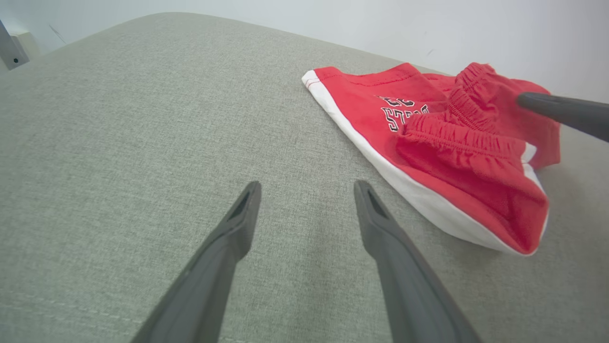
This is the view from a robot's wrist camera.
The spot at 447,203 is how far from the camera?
I'd say 151 mm.
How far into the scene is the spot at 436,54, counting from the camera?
It's roughly 559 mm from the lens.
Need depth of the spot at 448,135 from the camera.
I'd estimate 163 mm.
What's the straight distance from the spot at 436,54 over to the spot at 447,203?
~573 mm
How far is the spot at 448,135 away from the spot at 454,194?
Close to 43 mm.
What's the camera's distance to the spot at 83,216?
About 135 mm.
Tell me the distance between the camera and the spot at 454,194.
I'd estimate 152 mm.
